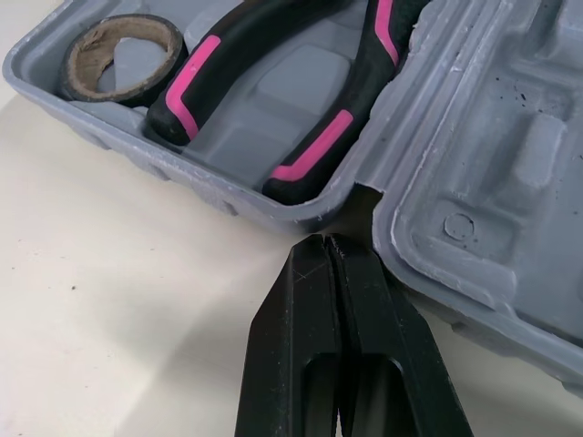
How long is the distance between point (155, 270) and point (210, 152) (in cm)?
3.7

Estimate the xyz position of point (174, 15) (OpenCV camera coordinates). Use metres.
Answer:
(-0.044, -0.075, 0.133)

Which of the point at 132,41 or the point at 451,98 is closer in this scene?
the point at 451,98

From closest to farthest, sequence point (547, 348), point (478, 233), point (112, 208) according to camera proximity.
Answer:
1. point (547, 348)
2. point (478, 233)
3. point (112, 208)

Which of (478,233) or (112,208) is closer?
(478,233)

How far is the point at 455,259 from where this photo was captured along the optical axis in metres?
0.076

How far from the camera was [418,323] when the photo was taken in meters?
0.067

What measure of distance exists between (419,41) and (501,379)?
0.306 ft

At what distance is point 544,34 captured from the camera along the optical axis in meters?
0.109

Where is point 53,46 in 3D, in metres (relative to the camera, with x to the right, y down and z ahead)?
(-0.079, -0.056, 0.118)

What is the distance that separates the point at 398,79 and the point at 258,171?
0.154ft

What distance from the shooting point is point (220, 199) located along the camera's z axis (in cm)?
9.4

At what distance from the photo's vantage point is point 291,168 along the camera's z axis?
0.296 ft

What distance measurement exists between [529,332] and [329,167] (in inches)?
2.21

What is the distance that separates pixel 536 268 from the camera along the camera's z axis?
0.285 feet

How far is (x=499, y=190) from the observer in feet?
0.301

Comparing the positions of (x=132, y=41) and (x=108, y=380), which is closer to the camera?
(x=108, y=380)

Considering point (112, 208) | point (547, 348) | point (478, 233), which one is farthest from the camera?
point (112, 208)

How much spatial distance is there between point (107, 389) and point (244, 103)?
87 mm

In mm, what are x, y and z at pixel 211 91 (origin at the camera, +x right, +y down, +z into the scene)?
(-24, -37, 105)

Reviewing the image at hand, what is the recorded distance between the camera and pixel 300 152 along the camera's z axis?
93 mm

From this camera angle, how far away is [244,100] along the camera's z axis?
0.363ft
